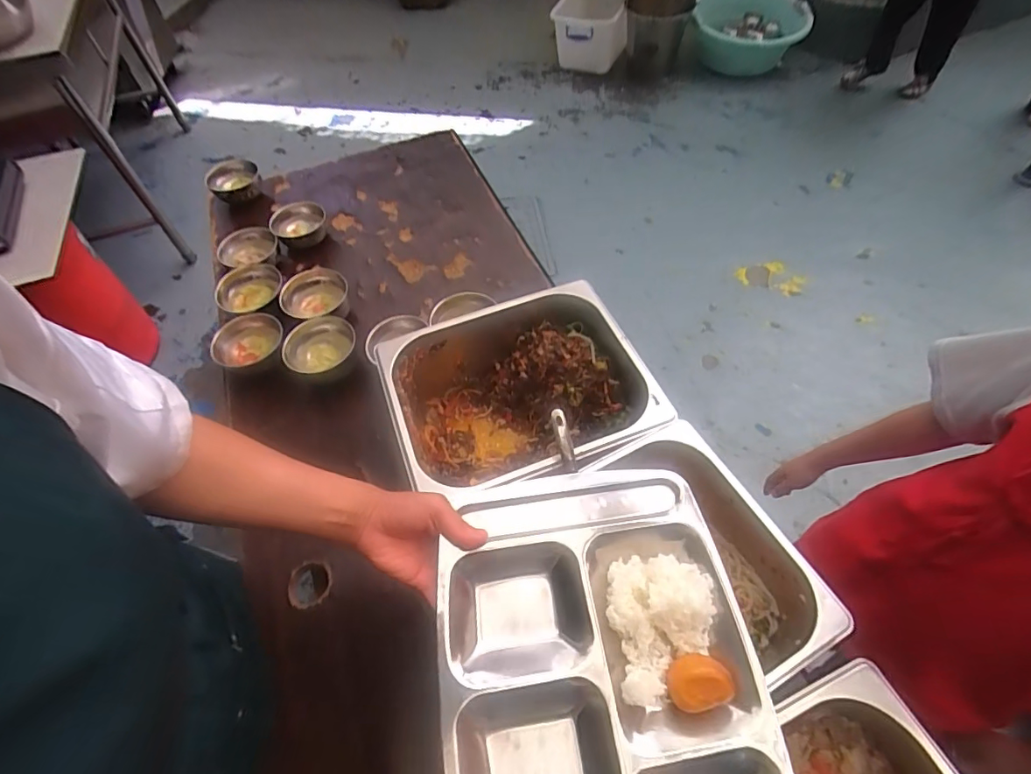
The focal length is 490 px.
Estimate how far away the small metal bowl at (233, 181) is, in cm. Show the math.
Endpoints: (205, 180), (261, 180)
True size ≈ 12.7 cm
Size in pixels = 261 - 205 = 56 px
Distance = focal length × true size / size in pixels = 490 × 12.7 / 56 = 111.1 cm
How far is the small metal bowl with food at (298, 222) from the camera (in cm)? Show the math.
Endpoints: (269, 224), (327, 224)
True size ≈ 12.2 cm
Size in pixels = 327 - 269 = 58 px
Distance = focal length × true size / size in pixels = 490 × 12.2 / 58 = 103.1 cm
